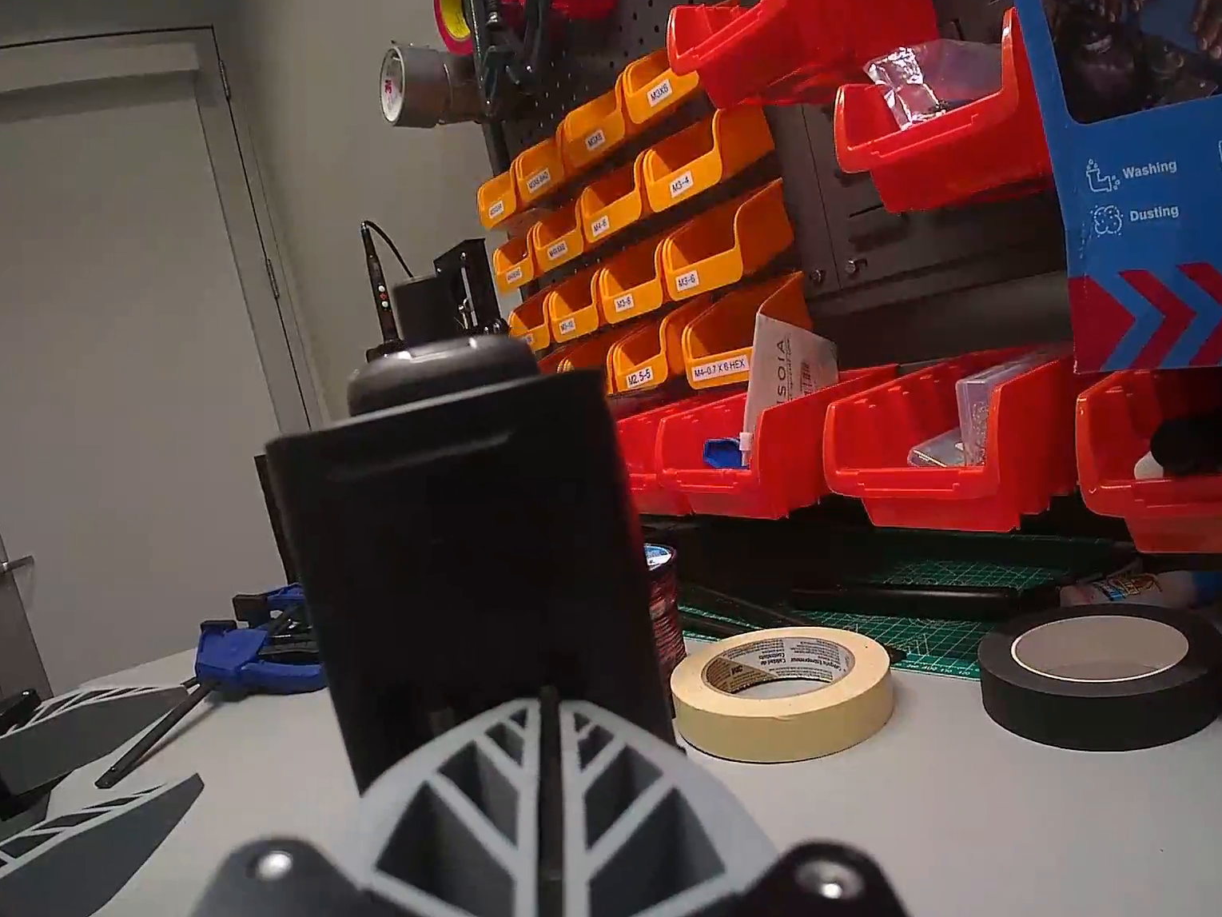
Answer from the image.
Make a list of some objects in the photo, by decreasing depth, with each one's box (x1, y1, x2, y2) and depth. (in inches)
1. yellow plastic bin: [547, 271, 601, 344]; 31.6 in
2. yellow plastic bin: [511, 138, 567, 205]; 31.3 in
3. yellow plastic bin: [527, 214, 584, 274]; 31.3 in
4. yellow plastic bin: [595, 239, 665, 325]; 29.4 in
5. yellow plastic bin: [577, 152, 646, 247]; 27.7 in
6. yellow plastic bin: [556, 86, 631, 175]; 27.5 in
7. yellow plastic bin: [683, 271, 810, 389]; 26.5 in
8. yellow plastic bin: [659, 179, 794, 301]; 26.5 in
9. yellow plastic bin: [642, 106, 774, 212]; 25.3 in
10. yellow plastic bin: [619, 49, 700, 130]; 24.0 in
11. red plastic bin: [657, 365, 894, 520]; 19.3 in
12. red plastic bin: [823, 349, 1078, 532]; 16.9 in
13. beige masking tape roll: [671, 628, 894, 763]; 14.2 in
14. red plastic bin: [834, 10, 1052, 213]; 12.8 in

